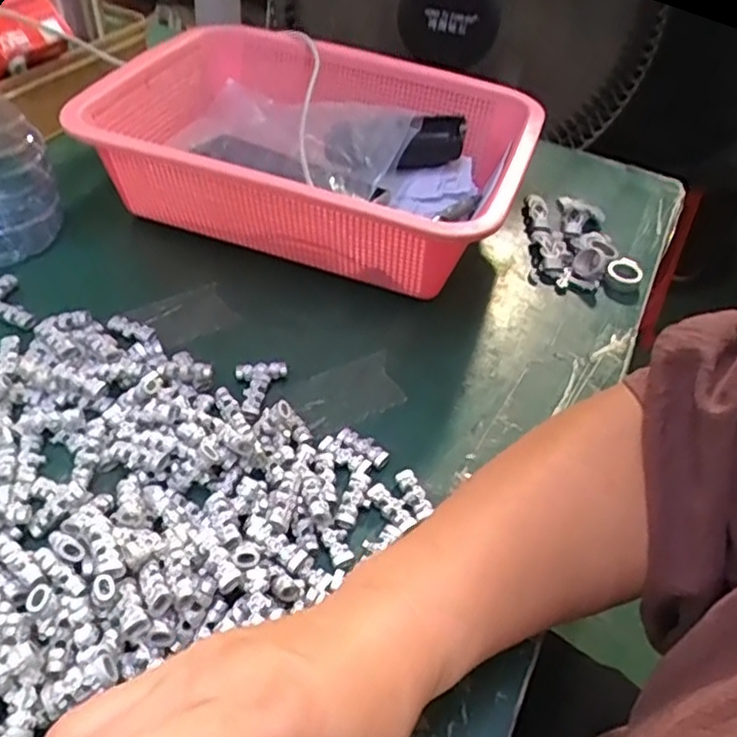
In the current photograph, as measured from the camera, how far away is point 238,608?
288mm

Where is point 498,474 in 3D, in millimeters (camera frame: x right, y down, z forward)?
(57, 46, 295)

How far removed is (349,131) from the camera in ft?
1.623

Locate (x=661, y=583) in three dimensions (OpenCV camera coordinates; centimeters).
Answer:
(12.2, 9.0, 28.3)

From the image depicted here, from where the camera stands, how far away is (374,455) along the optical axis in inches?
14.26

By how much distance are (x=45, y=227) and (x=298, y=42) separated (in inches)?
9.77

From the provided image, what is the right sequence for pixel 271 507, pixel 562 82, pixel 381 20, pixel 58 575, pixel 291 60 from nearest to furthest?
1. pixel 58 575
2. pixel 271 507
3. pixel 291 60
4. pixel 381 20
5. pixel 562 82

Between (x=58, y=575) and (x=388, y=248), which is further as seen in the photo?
(x=388, y=248)

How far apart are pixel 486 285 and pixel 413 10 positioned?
0.290 m

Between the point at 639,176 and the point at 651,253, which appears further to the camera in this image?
the point at 639,176

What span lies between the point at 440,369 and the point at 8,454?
244 mm

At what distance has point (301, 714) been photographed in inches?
7.04

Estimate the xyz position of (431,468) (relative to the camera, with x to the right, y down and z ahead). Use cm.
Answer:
(3.4, 5.4, 36.7)

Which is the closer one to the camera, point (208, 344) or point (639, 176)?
point (208, 344)

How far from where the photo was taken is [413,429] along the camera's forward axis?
385 millimetres

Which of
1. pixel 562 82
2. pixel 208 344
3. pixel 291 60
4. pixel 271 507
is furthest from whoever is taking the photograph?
pixel 562 82

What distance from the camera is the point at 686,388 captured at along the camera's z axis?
28.8cm

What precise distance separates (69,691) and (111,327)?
0.222m

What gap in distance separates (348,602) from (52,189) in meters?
0.376

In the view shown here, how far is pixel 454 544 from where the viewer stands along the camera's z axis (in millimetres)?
261

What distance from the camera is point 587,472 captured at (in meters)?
0.285

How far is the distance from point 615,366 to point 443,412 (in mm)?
128

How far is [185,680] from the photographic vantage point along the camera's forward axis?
0.186 m
